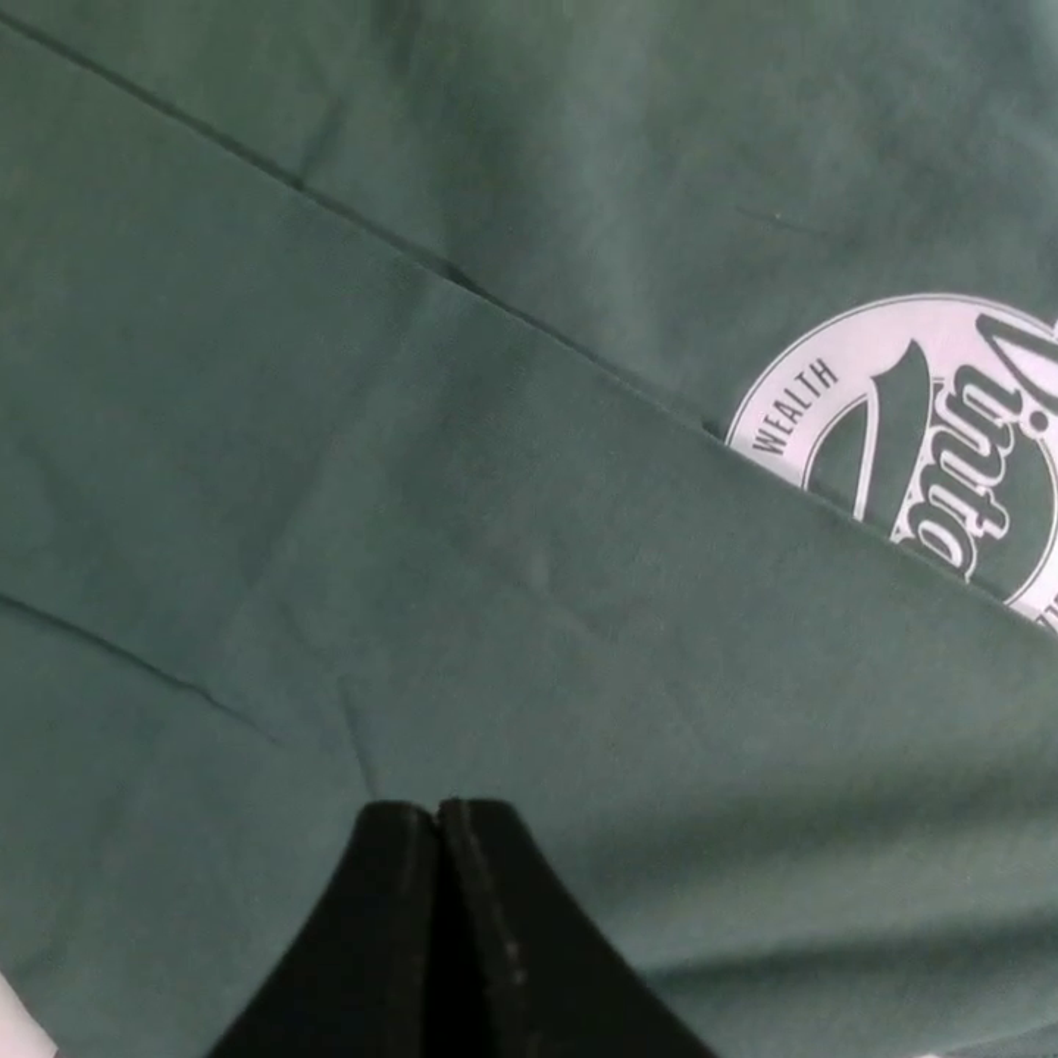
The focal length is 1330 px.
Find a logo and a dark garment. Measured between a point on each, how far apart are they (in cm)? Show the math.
Logo: pixel (935, 413), depth ≈ 26.9 cm
Dark garment: pixel (197, 501), depth ≈ 28.0 cm
Difference across the image ≈ 15.1 cm
Depth difference = 28.0 − 26.9 = 1.1 cm
Total distance = √(difference across the image² + depth difference²) = √(15.1² + 1.1²) = 15.1 cm
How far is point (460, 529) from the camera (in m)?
0.274
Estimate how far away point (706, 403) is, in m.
0.273
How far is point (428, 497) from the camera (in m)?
0.275
